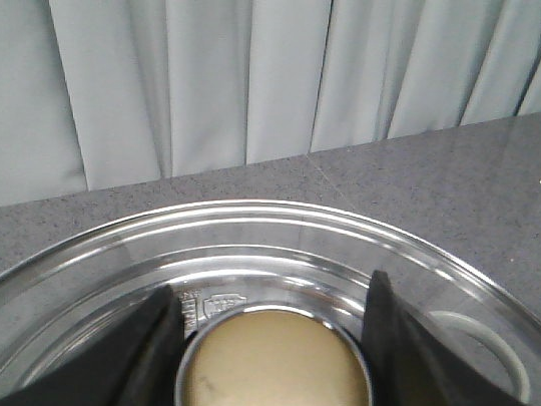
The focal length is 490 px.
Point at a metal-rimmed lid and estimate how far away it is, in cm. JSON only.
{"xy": [275, 386], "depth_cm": 9.7}
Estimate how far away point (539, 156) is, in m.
0.70
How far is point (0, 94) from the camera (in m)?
0.45
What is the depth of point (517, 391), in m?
0.27
